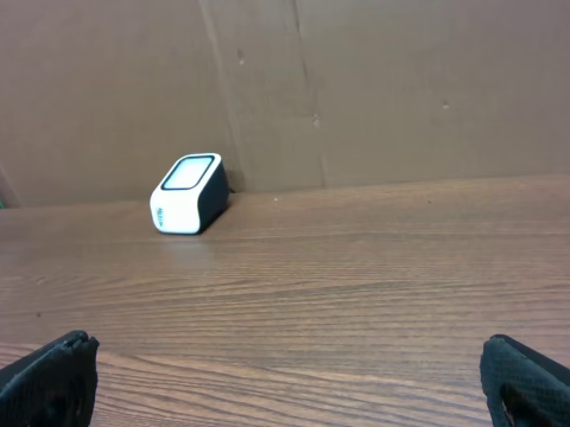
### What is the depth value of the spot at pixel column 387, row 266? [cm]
About 42.1cm.

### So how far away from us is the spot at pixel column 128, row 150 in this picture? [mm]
Around 750mm.

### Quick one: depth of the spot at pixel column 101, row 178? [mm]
813mm, roughly.

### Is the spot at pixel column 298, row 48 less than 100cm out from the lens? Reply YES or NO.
YES

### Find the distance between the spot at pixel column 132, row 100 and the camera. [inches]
That's 27.2in.

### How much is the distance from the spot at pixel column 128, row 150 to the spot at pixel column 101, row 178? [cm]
roughly 11.4cm

